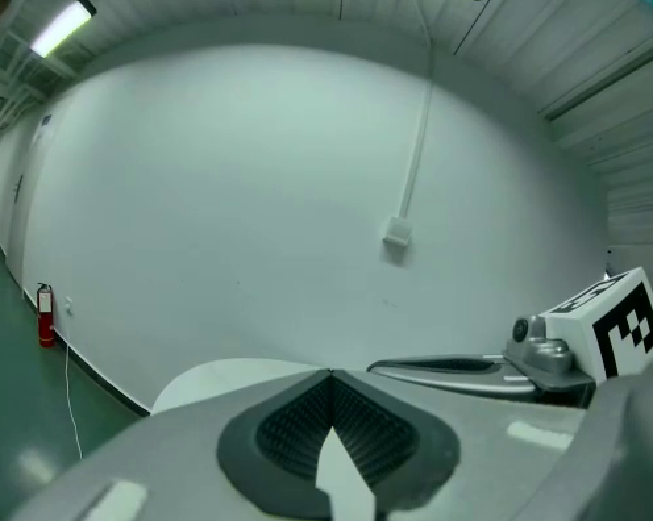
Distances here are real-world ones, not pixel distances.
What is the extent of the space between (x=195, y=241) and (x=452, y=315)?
110.0 cm

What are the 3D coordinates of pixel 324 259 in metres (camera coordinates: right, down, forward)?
(-0.007, -0.002, 0.724)

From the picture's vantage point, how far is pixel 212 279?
0.714 meters

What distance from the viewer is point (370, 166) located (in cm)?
73.1

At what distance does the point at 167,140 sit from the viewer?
71.8 centimetres

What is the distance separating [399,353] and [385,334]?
10.7cm

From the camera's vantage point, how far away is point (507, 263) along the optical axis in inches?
29.24

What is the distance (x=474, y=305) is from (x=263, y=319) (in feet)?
2.918

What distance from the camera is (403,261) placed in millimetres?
731

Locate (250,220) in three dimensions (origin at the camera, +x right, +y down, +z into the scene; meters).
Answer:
(-0.286, -0.154, 0.721)

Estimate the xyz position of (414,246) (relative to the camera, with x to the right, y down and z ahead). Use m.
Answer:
(0.339, -0.056, 0.732)

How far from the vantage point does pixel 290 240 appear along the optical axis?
28.45 inches

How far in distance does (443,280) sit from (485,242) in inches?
11.05

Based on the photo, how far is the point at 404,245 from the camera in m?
0.731

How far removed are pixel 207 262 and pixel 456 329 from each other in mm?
1068

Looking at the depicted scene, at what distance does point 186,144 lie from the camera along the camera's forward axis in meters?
0.719

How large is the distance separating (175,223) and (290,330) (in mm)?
656

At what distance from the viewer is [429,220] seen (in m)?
0.734
